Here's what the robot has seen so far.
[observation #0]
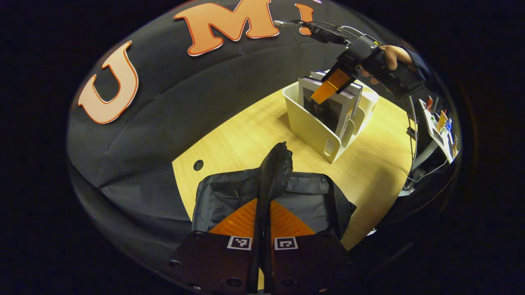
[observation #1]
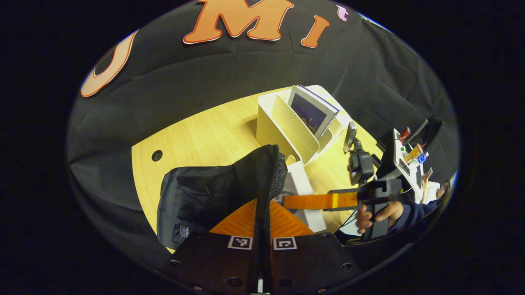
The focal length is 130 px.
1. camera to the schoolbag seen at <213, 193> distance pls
Around 0.319 m.
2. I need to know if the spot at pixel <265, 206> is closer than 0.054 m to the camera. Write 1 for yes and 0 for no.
0
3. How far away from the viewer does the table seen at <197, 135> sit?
I'd say 0.460 m.
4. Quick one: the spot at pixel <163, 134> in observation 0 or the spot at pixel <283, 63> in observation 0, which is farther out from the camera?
The spot at pixel <283, 63> in observation 0 is more distant.
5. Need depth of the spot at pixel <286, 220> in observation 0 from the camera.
I'd say 0.097 m.
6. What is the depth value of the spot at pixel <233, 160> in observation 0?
Close to 0.457 m.
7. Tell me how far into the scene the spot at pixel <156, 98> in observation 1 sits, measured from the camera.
Depth: 0.294 m.
